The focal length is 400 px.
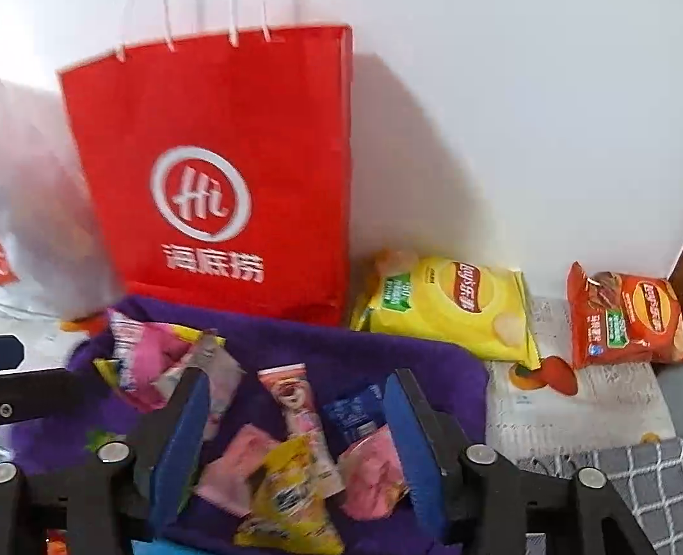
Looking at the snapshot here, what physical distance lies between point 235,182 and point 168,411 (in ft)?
0.71

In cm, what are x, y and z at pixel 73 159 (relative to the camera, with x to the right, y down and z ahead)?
(-28.6, -13.0, 34.2)

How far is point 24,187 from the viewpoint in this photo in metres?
0.27

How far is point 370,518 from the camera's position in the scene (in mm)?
219

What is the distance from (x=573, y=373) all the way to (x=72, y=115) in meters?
0.53

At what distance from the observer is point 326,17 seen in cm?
28.2

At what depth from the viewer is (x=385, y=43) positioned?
0.968ft

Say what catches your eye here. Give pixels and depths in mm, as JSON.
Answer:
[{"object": "plain white wall", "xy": [513, 32], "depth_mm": 272}, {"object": "yellow packet", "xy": [290, 507], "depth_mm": 201}]

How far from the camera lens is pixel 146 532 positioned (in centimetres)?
5.7

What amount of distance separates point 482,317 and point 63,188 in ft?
1.43

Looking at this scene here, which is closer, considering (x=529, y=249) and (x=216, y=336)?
(x=216, y=336)

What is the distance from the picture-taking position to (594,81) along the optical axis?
0.938 ft

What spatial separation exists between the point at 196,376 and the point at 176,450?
3.1 centimetres

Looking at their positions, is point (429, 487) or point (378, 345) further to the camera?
point (378, 345)

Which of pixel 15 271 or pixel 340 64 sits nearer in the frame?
pixel 340 64

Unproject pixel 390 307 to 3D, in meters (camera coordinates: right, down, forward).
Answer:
(0.045, 0.027, 0.359)

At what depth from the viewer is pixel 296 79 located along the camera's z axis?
0.22 metres

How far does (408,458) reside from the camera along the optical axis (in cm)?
9.2
